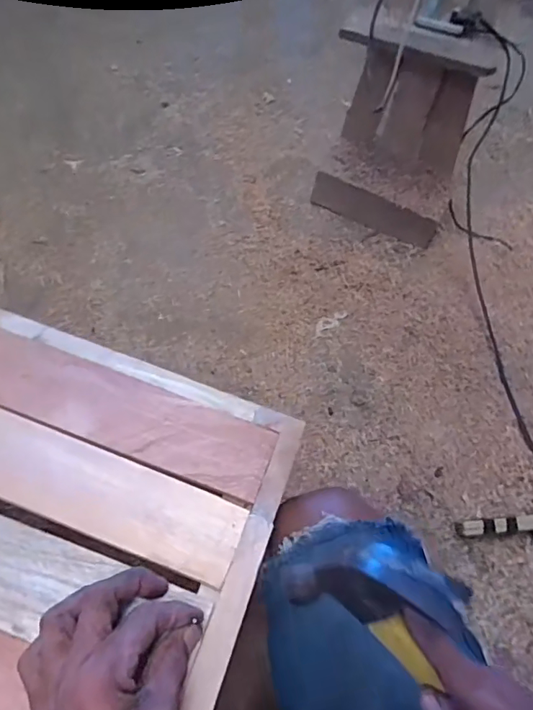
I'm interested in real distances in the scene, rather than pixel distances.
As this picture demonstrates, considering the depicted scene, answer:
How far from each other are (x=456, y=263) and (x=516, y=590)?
64.4cm

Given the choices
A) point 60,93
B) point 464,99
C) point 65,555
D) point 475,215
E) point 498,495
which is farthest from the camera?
point 60,93

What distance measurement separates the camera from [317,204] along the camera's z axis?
1119 mm

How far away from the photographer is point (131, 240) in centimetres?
102.2

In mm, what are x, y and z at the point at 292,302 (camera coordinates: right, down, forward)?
(51, -105, 953)

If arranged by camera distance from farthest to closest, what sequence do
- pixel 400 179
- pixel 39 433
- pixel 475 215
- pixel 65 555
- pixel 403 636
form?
pixel 475 215
pixel 400 179
pixel 39 433
pixel 65 555
pixel 403 636

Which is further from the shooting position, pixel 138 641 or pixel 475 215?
pixel 475 215

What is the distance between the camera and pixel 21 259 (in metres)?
0.98

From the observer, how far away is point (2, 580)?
374mm

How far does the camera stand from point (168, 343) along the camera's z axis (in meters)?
0.93

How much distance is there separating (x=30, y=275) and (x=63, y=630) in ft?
2.61

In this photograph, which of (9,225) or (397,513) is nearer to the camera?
(397,513)

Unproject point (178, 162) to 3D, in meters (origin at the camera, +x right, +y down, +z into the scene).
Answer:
(-0.214, -0.470, 1.172)

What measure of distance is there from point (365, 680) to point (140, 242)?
0.88m

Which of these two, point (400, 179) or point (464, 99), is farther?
point (400, 179)

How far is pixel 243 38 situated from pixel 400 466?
139.4 cm

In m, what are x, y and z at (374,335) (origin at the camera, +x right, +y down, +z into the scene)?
(0.210, -0.037, 0.930)

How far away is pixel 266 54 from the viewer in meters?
1.52

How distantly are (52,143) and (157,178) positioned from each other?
0.958 ft

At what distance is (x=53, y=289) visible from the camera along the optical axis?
3.130 feet

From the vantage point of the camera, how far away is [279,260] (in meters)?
0.98

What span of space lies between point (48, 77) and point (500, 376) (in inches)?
52.56

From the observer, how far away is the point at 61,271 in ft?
3.21
